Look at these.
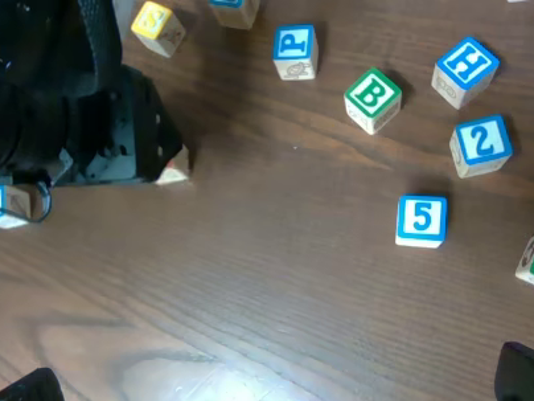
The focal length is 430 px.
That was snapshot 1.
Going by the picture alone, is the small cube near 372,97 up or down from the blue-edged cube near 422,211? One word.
up
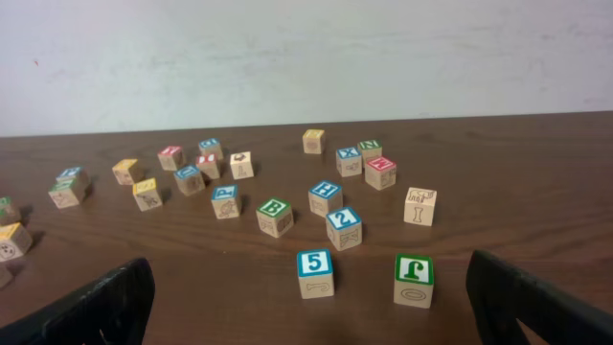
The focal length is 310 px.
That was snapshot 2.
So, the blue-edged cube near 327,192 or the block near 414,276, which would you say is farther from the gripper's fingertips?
blue-edged cube
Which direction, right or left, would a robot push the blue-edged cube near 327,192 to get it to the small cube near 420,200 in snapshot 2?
right
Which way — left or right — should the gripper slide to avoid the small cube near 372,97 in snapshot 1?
left
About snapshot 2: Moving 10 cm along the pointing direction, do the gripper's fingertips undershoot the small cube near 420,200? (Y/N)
Y
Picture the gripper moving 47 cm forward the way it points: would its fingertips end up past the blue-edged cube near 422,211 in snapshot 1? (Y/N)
Y
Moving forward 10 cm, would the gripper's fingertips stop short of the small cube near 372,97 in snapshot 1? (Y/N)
Y
